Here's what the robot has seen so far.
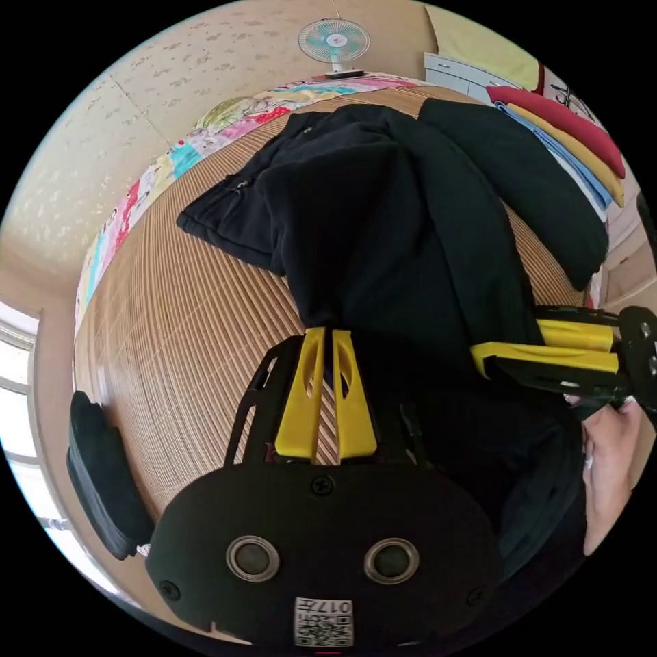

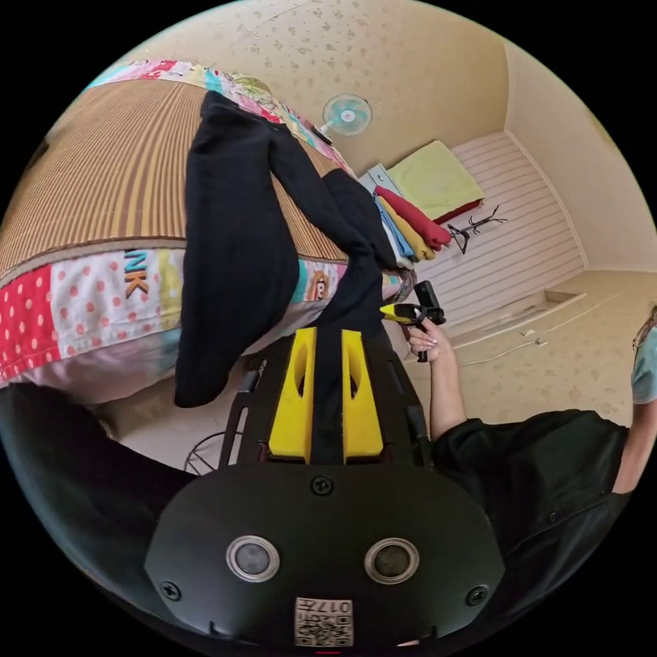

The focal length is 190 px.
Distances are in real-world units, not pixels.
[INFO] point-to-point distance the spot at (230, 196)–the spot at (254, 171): 110 mm
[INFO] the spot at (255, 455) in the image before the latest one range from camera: 57 mm
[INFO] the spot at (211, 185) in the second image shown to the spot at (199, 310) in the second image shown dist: 201 mm
